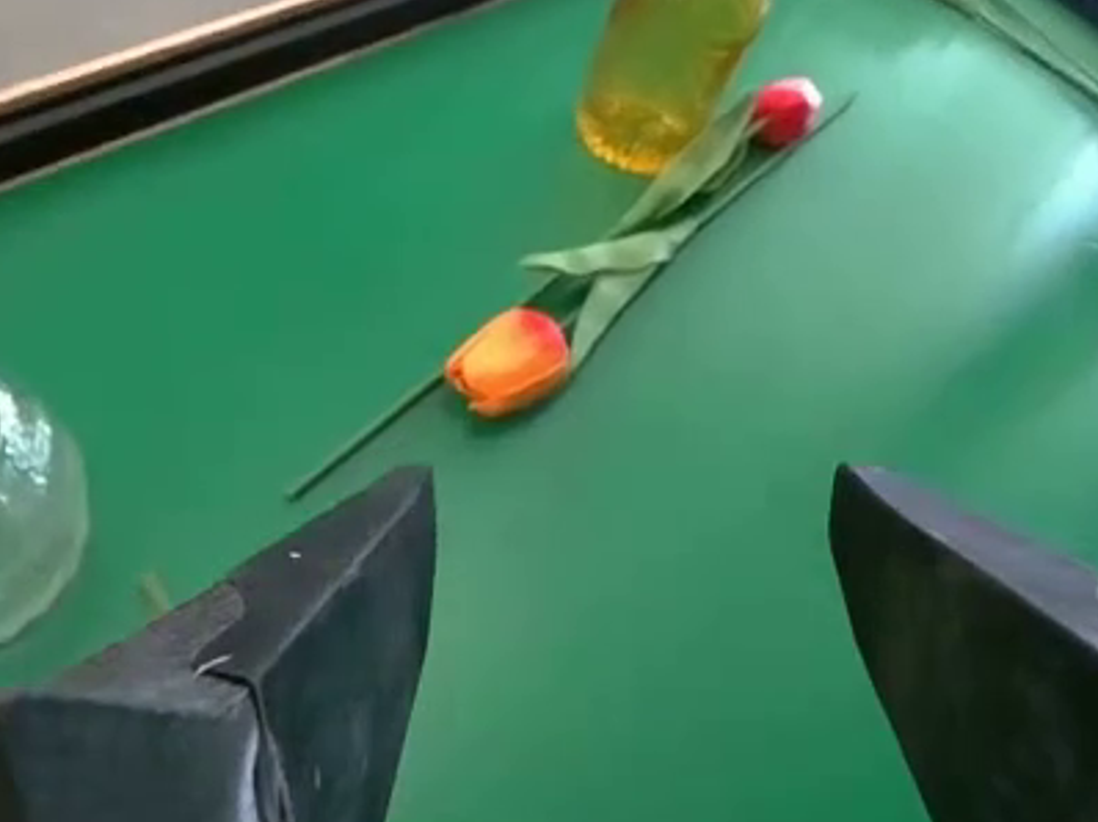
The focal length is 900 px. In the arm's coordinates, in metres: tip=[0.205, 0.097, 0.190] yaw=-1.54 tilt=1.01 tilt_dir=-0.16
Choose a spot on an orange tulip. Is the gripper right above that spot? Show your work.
Orange tulip: at (508, 359)
Where the gripper would land: (399, 798)
Error right in the picture ≈ 0.021 m
Error up in the picture ≈ 0.142 m
Picture right, in the arm's axes = (cos(yaw), sin(yaw)) = (cos(-1.54), sin(-1.54)) = (0.031, -1.000)
Picture up, in the arm's axes = (-sin(yaw), cos(yaw)) = (1.000, 0.031)
Move = error right × picture right + error up × picture up = 0.021 × (0.031, -1.000) + 0.142 × (1.000, 0.031) = (0.143, -0.017) m
New position = tip + move = (0.205, 0.097) + (0.143, -0.017) = (0.348, 0.080) m
Length of the move = √(0.143² + (-0.017)²) = 0.144 m
Lined up (within 0.02 m)? 0.144 ≥ 0.02, so no
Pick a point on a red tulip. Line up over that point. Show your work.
Red tulip: at (784, 108)
Where the gripper would land: (399, 798)
Error right in the picture ≈ 0.157 m
Error up in the picture ≈ 0.317 m
Picture right, in the arm's axes = (cos(yaw), sin(yaw)) = (cos(-1.54), sin(-1.54)) = (0.031, -1.000)
Picture up, in the arm's axes = (-sin(yaw), cos(yaw)) = (1.000, 0.031)
Move = error right × picture right + error up × picture up = 0.157 × (0.031, -1.000) + 0.317 × (1.000, 0.031) = (0.322, -0.147) m
New position = tip + move = (0.205, 0.097) + (0.322, -0.147) = (0.527, -0.050) m
Length of the move = √(0.322² + (-0.147)²) = 0.354 m
Lined up before moving (within 0.02 m)? 0.354 ≥ 0.02, so no
